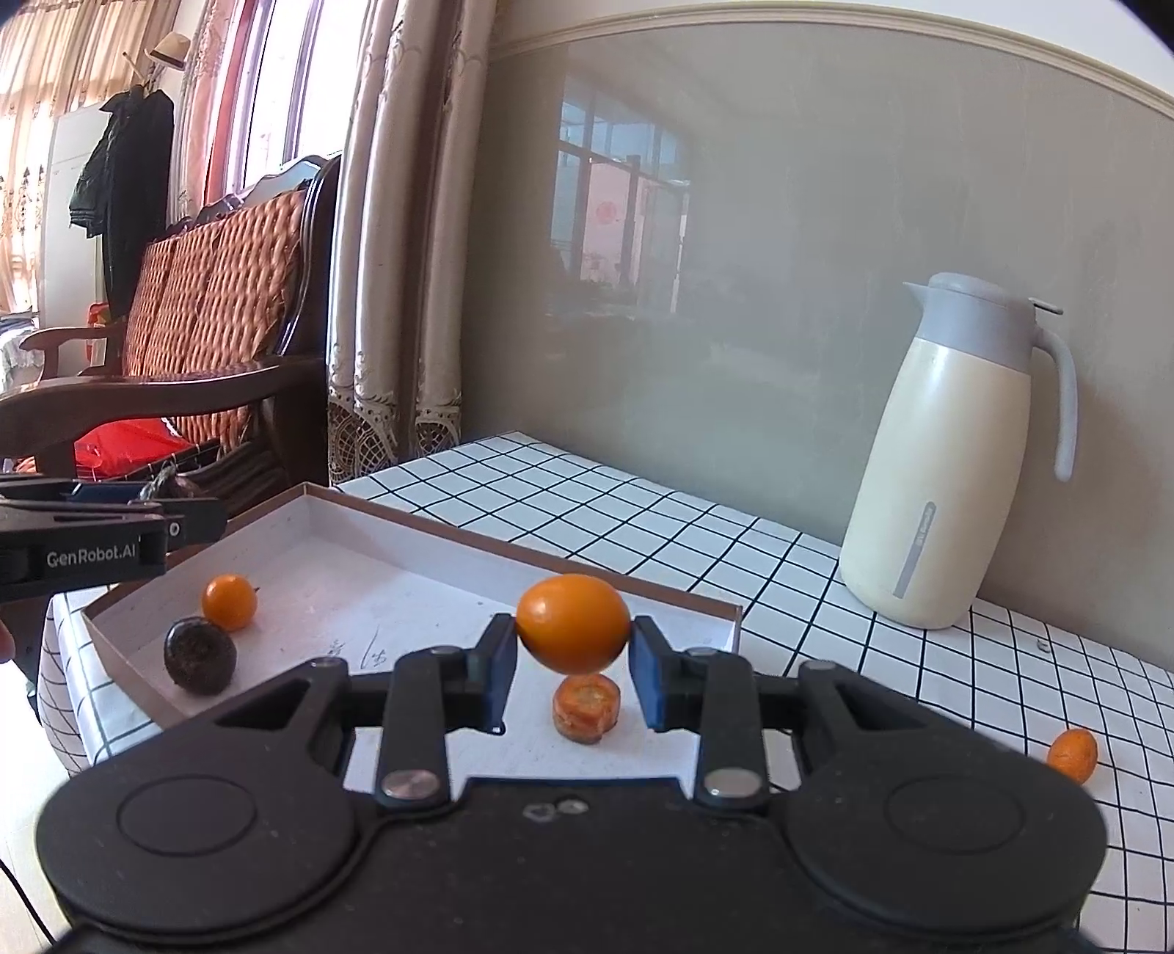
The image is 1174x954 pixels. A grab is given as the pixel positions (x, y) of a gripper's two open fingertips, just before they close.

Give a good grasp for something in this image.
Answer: [[148, 669], [265, 667]]

